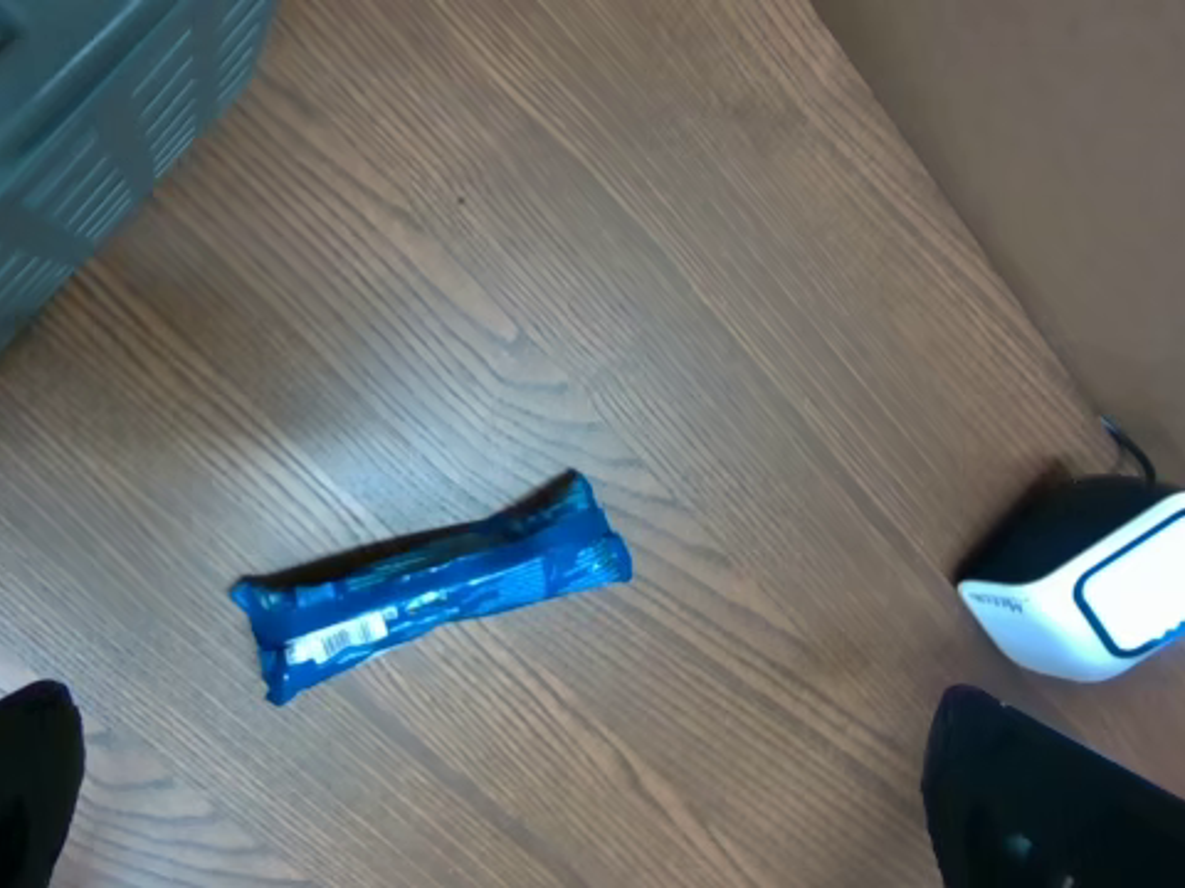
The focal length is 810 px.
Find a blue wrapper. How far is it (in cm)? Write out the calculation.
Pixel: (349, 605)
Edges: (258, 643), (604, 518)
Size in the image = √((604 − 258)² + (643 − 518)²) = 368 px
True size ≈ 18.1 cm
Distance from the camera = focal length × true size / size in the image = 810 × 18.1 / 368 = 39.8 cm
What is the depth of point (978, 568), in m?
0.51
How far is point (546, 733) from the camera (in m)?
0.45
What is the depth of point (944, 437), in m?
0.51
